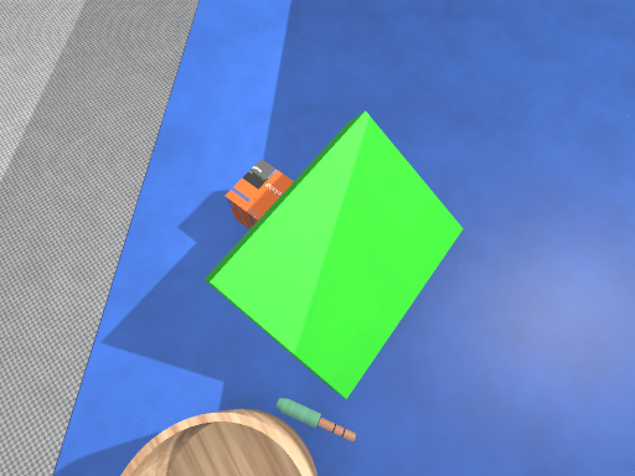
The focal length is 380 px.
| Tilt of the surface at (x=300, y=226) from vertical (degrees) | 60° |
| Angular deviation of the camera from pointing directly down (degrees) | 22° |
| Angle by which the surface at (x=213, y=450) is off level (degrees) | 0° |
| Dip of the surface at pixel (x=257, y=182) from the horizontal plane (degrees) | 0° |
